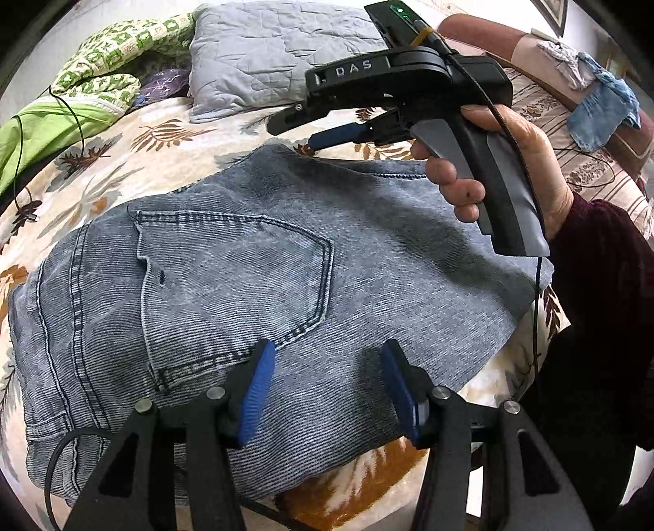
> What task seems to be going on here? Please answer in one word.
Folding
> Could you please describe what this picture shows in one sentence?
A person's hand holds a black gripper device over a folded grey denim garment on a bed with leaf-patterned bedding, with another gripper's jaws visible at the bottom edge.
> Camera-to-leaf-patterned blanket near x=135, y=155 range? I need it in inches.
9.9 inches
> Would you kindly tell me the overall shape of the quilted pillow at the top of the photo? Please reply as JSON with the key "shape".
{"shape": "rectangular"}
